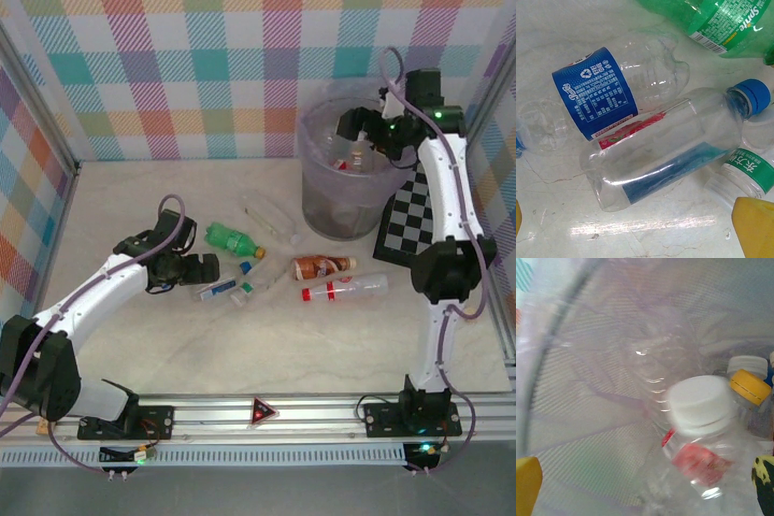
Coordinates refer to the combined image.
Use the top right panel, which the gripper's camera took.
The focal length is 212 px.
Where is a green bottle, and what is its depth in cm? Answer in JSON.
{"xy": [724, 21], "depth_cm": 15.2}
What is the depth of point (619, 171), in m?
0.143
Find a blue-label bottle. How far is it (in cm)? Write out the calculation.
Pixel: (593, 94)
Edges: (563, 67), (596, 137)
Apparent size = sqrt((596 - 563)**2 + (137 - 67)**2) = 77 px
Actual size ~ 5.2 cm
Depth = focal length * actual size / apparent size = 212 * 5.2 / 77 = 14.3 cm
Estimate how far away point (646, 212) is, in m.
0.202
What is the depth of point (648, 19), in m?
0.193
